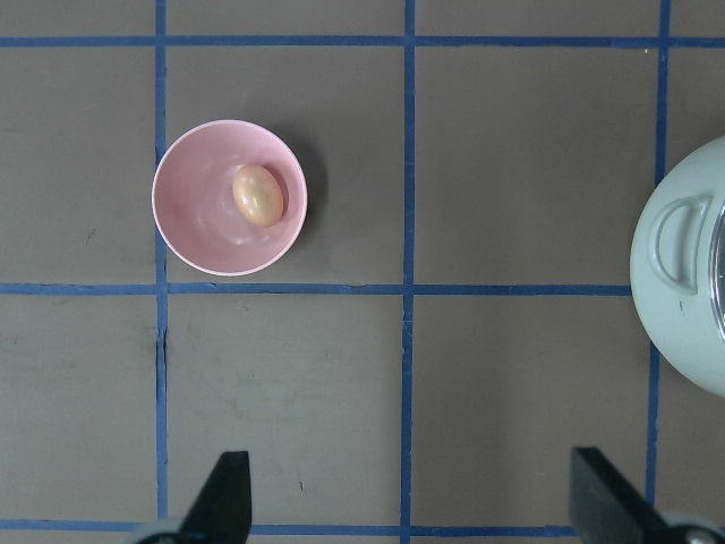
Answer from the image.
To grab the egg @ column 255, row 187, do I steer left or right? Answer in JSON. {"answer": "left"}
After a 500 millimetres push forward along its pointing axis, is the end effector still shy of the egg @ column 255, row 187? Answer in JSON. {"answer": false}
